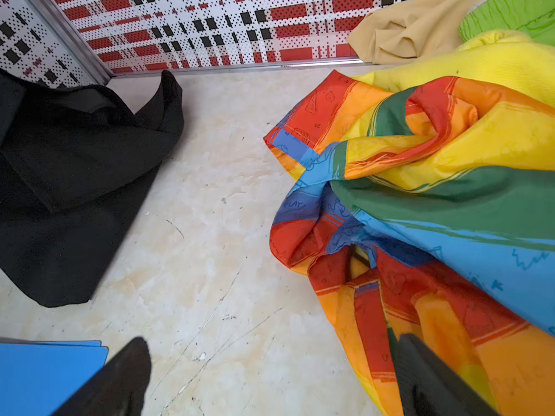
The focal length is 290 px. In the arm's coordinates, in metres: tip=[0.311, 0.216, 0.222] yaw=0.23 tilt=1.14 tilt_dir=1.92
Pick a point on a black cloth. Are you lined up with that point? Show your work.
Black cloth: at (38, 161)
Going straight down, the gripper lands at: (333, 399)
Error right in the image ≈ -0.334 m
Error up in the image ≈ 0.237 m
Image right, in the arm's axes = (cos(yaw), sin(yaw)) = (cos(0.23), sin(0.23)) = (0.974, 0.228)
Image up, in the arm's axes = (-sin(yaw), cos(yaw)) = (-0.228, 0.974)
Move = error right × image right + error up × image up = -0.334 × (0.974, 0.228) + 0.237 × (-0.228, 0.974) = (-0.379, 0.155) m
Goal = tip + move = (0.311, 0.216) + (-0.379, 0.155) = (-0.068, 0.371) m
Distance to move = √((-0.379)² + 0.155²) = 0.409 m
Lined up (within 0.02 m)? 0.409 ≥ 0.02, so no
